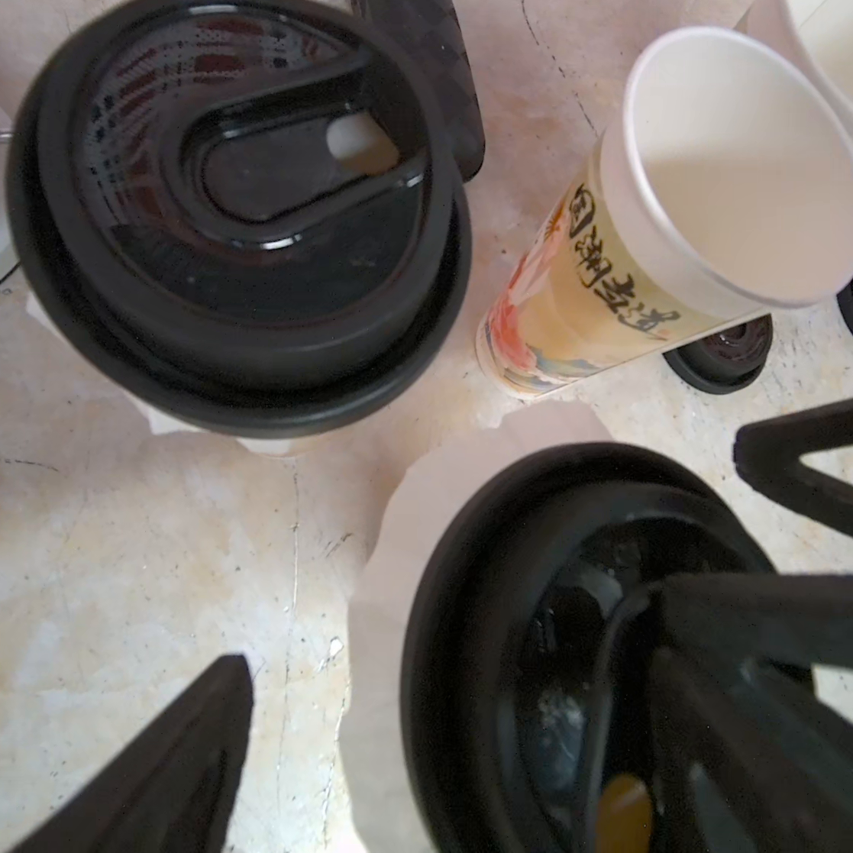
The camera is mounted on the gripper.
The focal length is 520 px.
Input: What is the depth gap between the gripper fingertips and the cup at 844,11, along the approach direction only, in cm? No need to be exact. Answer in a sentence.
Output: Moving straight along its axis, the tool tip reaches the level of the cup at 844,11 after 19 cm.
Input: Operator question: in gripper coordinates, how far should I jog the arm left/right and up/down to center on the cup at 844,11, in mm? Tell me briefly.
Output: Shift 163 mm to the right and 122 mm up.
